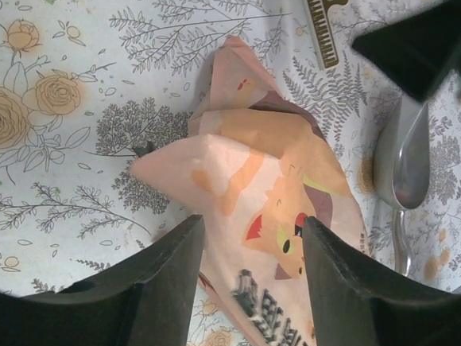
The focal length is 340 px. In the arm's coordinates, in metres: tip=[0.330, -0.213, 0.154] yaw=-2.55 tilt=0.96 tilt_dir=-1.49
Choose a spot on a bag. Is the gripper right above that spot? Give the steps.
Bag: pixel (253, 173)
Where the gripper would land: (200, 204)
Gap right in the image ≈ 0.034 m
Gap up in the image ≈ 0.017 m
Image right, in the arm's axes = (cos(yaw), sin(yaw)) = (cos(-2.55), sin(-2.55)) = (-0.830, -0.558)
Image up, in the arm's axes = (-sin(yaw), cos(yaw)) = (0.558, -0.830)
Move = gap right × image right + gap up × image up = 0.034 × (-0.830, -0.558) + 0.017 × (0.558, -0.830) = (-0.019, -0.033) m
Goal = tip + move = (0.330, -0.213) + (-0.019, -0.033) = (0.311, -0.246) m
Length of the move = √((-0.019)² + (-0.033)²) = 0.038 m
Lined up (within 0.02 m)? 0.038 ≥ 0.02, so no
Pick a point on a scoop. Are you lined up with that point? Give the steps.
Scoop: pixel (403, 145)
Where the gripper would land: (200, 204)
Gap right in the image ≈ 0.296 m
Gap up in the image ≈ 0.036 m
Image right, in the arm's axes = (cos(yaw), sin(yaw)) = (cos(-2.55), sin(-2.55)) = (-0.830, -0.558)
Image up, in the arm's axes = (-sin(yaw), cos(yaw)) = (0.558, -0.830)
Move = gap right × image right + gap up × image up = 0.296 × (-0.830, -0.558) + 0.036 × (0.558, -0.830) = (-0.226, -0.195) m
Goal = tip + move = (0.330, -0.213) + (-0.226, -0.195) = (0.104, -0.408) m
Length of the move = √((-0.226)² + (-0.195)²) = 0.298 m
Lined up (within 0.02 m)? 0.298 ≥ 0.02, so no
